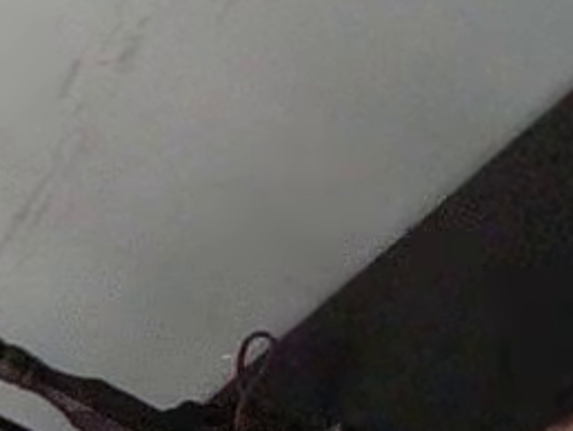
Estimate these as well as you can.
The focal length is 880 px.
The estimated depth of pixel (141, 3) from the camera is 15 inches.
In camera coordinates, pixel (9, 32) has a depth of 15 inches.
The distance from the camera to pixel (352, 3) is 15 inches.
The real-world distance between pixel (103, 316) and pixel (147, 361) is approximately 2 inches.
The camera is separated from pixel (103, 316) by 20 inches.
